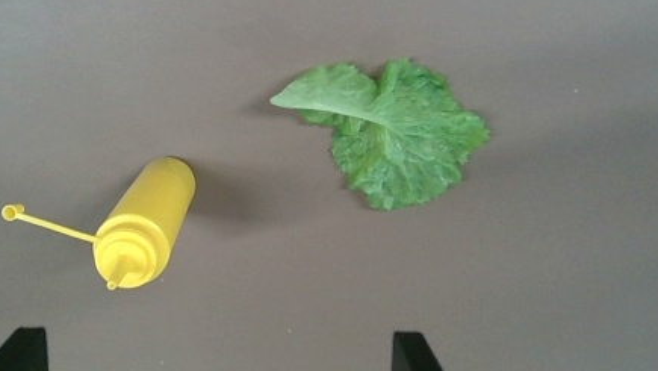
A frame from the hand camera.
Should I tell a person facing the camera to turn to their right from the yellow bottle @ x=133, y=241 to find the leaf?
no
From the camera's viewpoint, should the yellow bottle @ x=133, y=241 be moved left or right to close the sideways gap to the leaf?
right
